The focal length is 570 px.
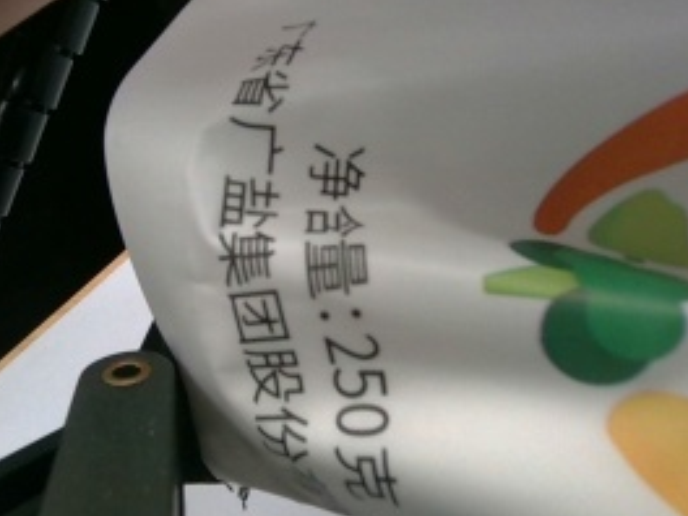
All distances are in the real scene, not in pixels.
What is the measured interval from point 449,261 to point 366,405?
19mm

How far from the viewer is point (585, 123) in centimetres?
6.6

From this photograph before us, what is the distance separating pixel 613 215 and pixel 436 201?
0.019m

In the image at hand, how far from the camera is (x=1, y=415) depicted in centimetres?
33.8

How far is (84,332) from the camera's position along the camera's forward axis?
0.383m

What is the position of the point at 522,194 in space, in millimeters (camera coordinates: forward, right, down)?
(67, 20, -7)

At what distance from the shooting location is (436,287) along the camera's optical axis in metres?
0.064

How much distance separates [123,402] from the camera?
0.233 ft

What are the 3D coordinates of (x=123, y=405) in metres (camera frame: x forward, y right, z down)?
(0.071, -0.028, 0.019)

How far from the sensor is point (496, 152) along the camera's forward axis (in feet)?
0.222

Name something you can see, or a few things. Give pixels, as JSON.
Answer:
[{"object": "pouch", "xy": [519, 256]}]

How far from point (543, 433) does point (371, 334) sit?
21 mm

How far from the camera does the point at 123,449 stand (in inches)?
2.50

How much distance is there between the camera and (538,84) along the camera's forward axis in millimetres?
67
